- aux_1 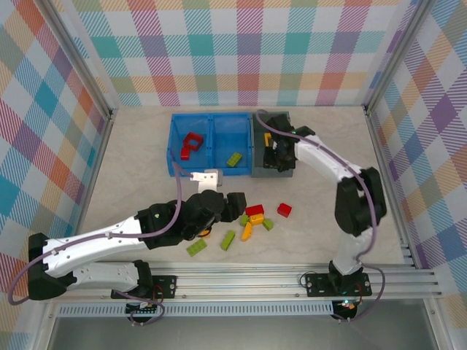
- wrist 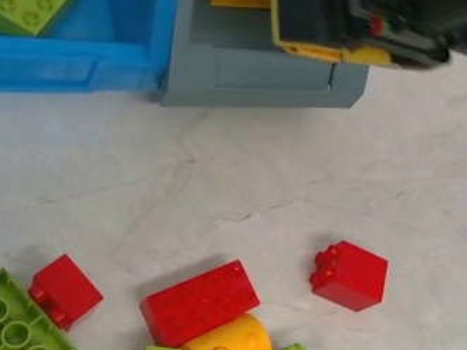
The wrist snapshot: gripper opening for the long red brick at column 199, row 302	0.032 meters
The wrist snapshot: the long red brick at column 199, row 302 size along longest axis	0.065 meters
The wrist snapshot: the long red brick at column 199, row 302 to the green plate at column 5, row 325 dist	0.101 meters
